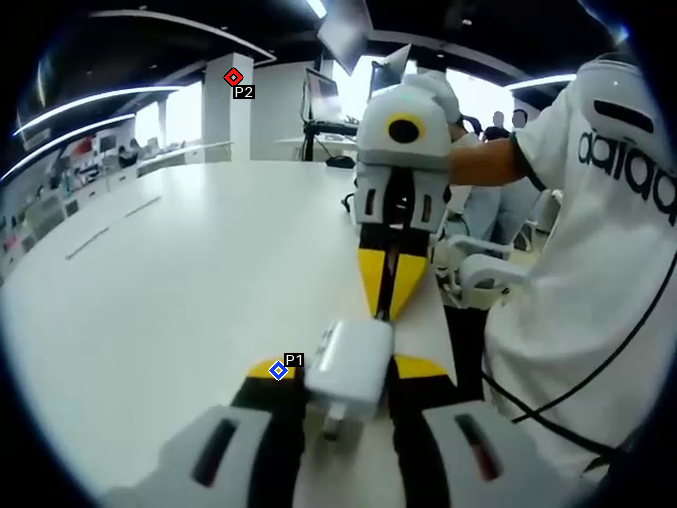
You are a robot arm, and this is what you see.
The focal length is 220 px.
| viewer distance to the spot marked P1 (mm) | 88 |
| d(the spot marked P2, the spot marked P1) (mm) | 4892 |
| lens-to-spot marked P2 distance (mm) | 2896 |
